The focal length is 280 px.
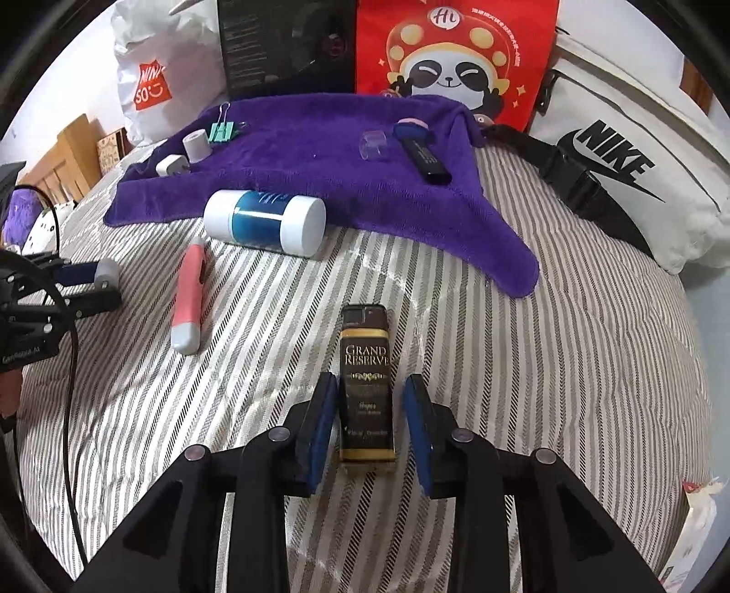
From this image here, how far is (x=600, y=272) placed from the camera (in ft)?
0.57

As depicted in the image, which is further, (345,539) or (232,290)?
(232,290)

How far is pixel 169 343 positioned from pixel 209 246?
0.08m

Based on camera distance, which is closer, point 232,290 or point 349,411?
point 349,411

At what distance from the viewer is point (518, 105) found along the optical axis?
241mm

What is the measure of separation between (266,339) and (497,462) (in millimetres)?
118

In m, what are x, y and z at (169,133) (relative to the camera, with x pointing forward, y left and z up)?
(0.308, 0.338, 0.296)

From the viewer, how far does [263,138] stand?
25.9 centimetres

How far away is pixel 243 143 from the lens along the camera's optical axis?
255 millimetres

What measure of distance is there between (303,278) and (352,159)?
13.5cm

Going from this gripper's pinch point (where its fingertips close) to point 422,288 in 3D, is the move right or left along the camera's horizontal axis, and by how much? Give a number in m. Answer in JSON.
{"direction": "right", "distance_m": 0.028}

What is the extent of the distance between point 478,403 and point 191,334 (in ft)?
0.49

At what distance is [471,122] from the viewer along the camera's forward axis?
0.799ft

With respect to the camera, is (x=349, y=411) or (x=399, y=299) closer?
(x=349, y=411)

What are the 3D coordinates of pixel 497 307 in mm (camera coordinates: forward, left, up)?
(151, -73, 1)

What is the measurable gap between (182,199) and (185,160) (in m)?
0.09

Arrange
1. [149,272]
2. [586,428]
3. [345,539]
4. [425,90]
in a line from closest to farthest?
[345,539], [586,428], [149,272], [425,90]

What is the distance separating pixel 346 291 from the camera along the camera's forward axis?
154 mm

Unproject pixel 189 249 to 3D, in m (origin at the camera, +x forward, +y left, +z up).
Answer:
(0.158, 0.123, 0.041)

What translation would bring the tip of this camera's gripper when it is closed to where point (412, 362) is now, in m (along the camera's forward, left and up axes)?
(0.003, -0.019, 0.011)

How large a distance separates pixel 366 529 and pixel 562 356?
0.14 metres

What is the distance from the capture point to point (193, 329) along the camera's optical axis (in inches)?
5.02

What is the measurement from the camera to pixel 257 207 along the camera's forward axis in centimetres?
14.4

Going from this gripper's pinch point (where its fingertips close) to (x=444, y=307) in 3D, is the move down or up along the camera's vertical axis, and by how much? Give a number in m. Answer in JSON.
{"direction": "up", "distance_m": 0.038}

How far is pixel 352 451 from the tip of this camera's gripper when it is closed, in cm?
3.5

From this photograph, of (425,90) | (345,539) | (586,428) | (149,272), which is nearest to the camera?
(345,539)

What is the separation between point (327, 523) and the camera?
0.09m
